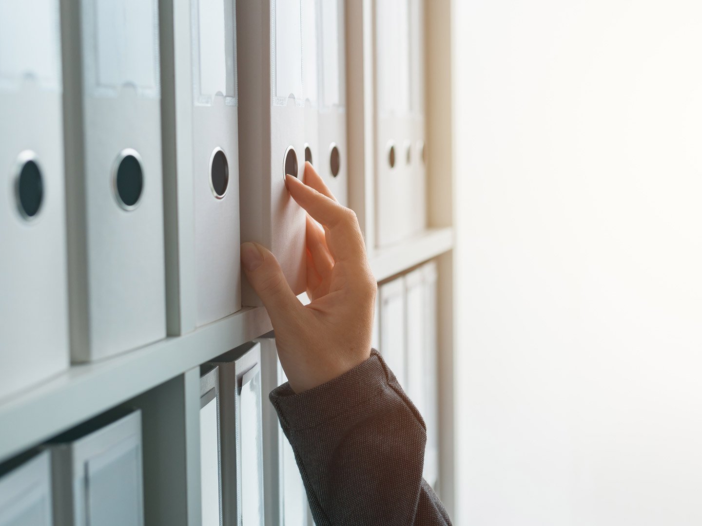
- Is the jacket cuff at a shallower depth than the point at (26, 144)? True or false?
- False.
- How far is the point at (48, 45) from where the picture was taken?
- About 59.8 cm.
- How far is the point at (26, 144) from the jacket cuff at (331, 395)?
- Somewhere around 37.4 cm.
